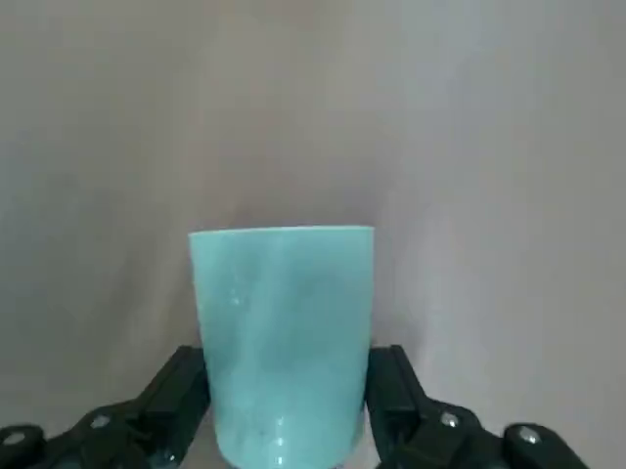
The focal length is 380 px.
the point at [535, 343] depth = 16.1 centimetres
camera depth of the point at [495, 242] = 16.4 centimetres
the point at [534, 366] distance from the point at [495, 242] = 5.5 centimetres
the point at [534, 366] z-depth = 16.0 centimetres
